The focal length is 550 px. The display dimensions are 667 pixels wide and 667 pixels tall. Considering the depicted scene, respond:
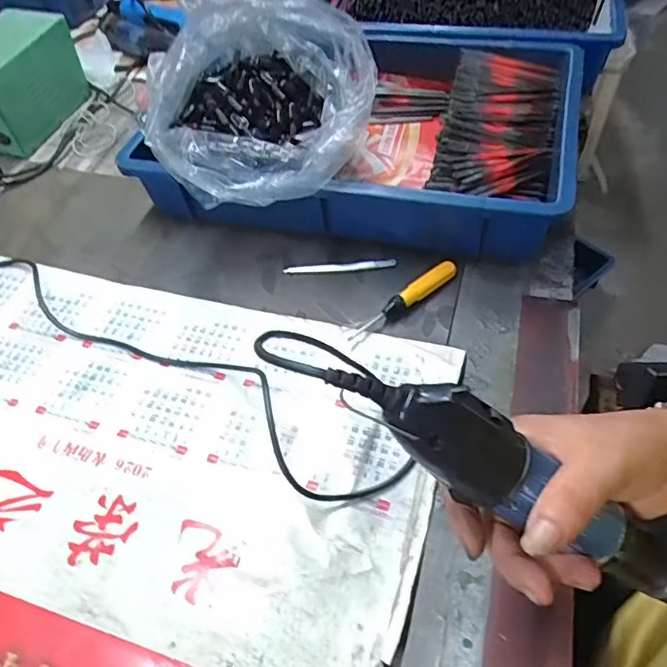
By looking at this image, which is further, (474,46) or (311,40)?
(474,46)

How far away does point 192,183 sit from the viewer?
486mm

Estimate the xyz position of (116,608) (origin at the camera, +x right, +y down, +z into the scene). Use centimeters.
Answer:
(-14.5, 18.3, 36.9)

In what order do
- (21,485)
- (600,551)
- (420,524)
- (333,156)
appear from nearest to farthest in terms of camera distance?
(600,551), (420,524), (21,485), (333,156)

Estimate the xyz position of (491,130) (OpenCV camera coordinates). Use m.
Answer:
(0.151, -0.195, 0.532)

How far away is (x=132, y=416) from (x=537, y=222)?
36.9 cm

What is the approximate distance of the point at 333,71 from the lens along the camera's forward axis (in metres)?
0.536

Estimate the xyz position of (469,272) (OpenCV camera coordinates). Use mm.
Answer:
(128, -57, 520)

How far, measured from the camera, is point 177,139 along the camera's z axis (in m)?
0.490

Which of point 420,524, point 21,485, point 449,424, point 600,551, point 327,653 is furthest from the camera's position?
point 21,485

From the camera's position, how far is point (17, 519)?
0.413 metres

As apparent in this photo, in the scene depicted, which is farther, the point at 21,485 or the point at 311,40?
the point at 311,40

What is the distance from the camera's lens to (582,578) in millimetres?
268

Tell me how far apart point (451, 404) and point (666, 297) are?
1.327 metres

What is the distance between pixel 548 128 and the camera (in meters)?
0.560

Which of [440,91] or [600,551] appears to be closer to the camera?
[600,551]

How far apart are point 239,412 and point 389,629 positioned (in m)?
0.196

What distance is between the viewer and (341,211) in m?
0.522

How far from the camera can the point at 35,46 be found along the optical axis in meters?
0.664

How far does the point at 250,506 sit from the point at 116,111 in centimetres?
60.7

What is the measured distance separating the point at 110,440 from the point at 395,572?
0.246 metres

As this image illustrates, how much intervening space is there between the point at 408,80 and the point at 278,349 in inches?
16.04

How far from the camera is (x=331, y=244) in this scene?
54.0cm
